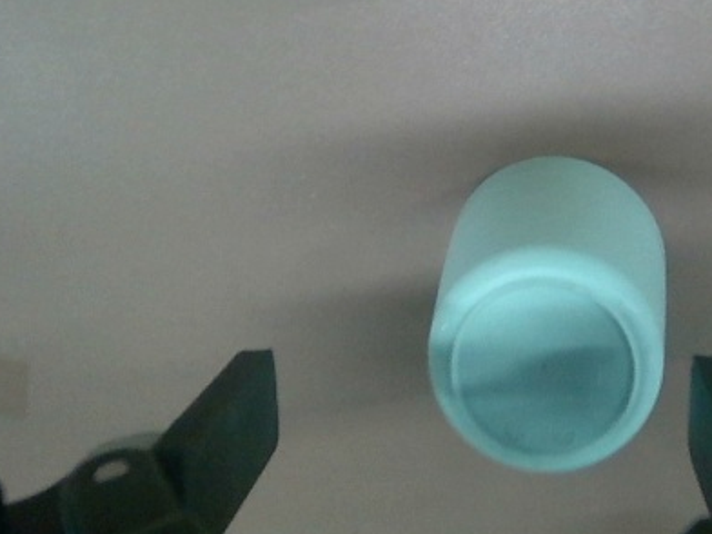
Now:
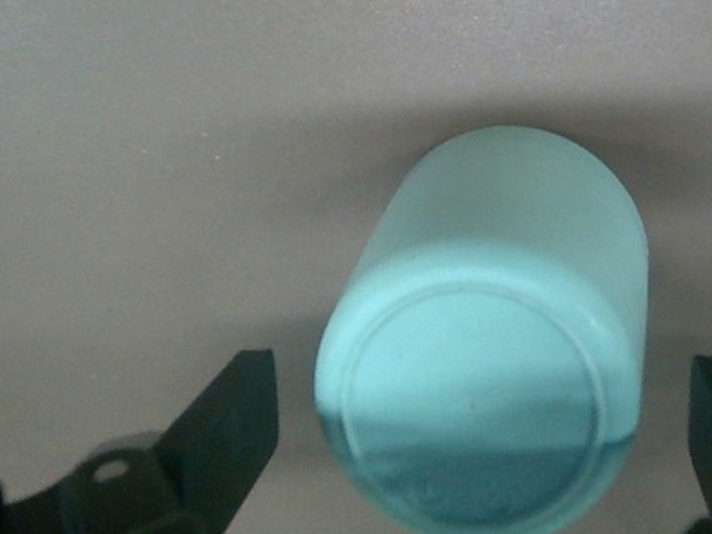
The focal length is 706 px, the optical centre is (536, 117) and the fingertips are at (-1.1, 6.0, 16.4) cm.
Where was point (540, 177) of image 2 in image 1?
[580, 198]
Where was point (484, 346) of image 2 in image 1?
[552, 322]
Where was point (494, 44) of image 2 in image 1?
[531, 91]
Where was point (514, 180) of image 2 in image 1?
[561, 202]
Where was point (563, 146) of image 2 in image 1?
[595, 172]
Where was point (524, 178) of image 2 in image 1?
[568, 200]
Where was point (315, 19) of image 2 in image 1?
[384, 79]
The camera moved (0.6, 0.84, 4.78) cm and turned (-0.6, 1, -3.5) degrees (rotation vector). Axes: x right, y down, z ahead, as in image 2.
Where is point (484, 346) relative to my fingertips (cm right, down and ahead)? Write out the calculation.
Same point in image 1: (552, 322)
Lens distortion: small
Corrected for the turn = (552, 322) rotated by (0.6, -1, 3.5) degrees = (527, 314)
Parallax in x = 527 - 484 = 43 px
Pixels from centre = 527 - 536 = -9 px
Depth = (focal length · move right - pixels from centre · move ahead) / parallax = (706 · 0.6 - (-9) · 4.78) / 43 = (423.6 - (-43.02)) / 43 = 466.62 / 43 = 10.9 cm
Right of the camera = (x - centre x) · depth / focal length = (484 - 536) · 10.9 / 706 = -0.8 cm
Down from the camera = (y - centre y) · depth / focal length = (346 - 117) · 10.9 / 706 = 3.5 cm
Offset = (right, down, depth) - fingertips = (-0.8, 3.5, 10.9) - (-1.1, 6.0, 16.4) = (0.3, -2.5, -5.5) cm
Between the fingers? no
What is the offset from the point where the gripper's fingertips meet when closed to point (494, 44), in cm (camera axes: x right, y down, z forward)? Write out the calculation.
Same point in image 1: (531, 91)
Lens distortion: small
Corrected for the turn = (531, 91) rotated by (0.6, -1, 3.5) degrees = (521, 83)
Parallax in y = 83 - 44 = 39 px
Pixels from centre = 83 - 117 = -34 px
Depth = (focal length · move down - pixels from centre · move ahead) / parallax = (706 · 0.84 - (-34) · 4.78) / 39 = (593.04 - (-162.52)) / 39 = 755.56 / 39 = 19.4 cm
Right of the camera = (x - centre x) · depth / focal length = (494 - 536) · 19.4 / 706 = -1.2 cm
Down from the camera = (y - centre y) · depth / focal length = (44 - 117) · 19.4 / 706 = -2.0 cm
Offset = (right, down, depth) - fingertips = (-1.2, -2.0, 19.4) - (-1.1, 6.0, 16.4) = (-0.1, -8.0, 3.0) cm
Between the fingers? no
